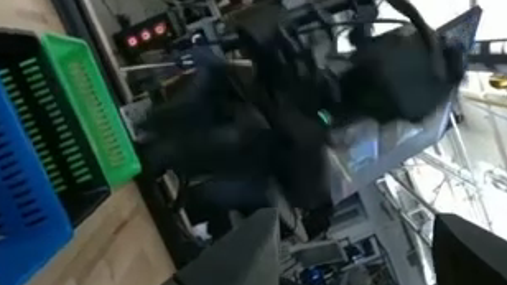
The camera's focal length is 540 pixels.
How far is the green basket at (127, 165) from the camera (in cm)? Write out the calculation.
Real size: about 17.6 cm
Edges: (61, 35), (130, 179)
Size in the image = sqrt((130 - 61)^2 + (179 - 35)^2) = 160 px
Depth = focal length * real size / size in the image = 540 * 17.6 / 160 = 59.4 cm
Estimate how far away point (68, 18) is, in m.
0.834
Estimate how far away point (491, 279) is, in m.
0.079
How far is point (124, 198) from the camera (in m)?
0.797
